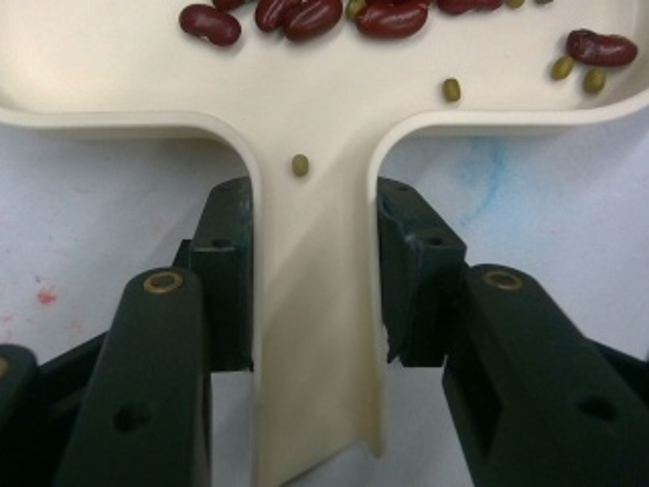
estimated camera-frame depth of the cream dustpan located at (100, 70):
9.7 centimeters
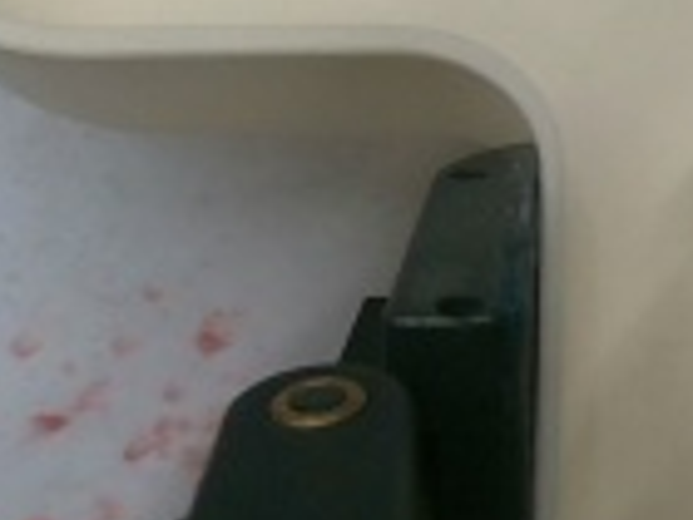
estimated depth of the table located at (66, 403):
15.8 centimeters
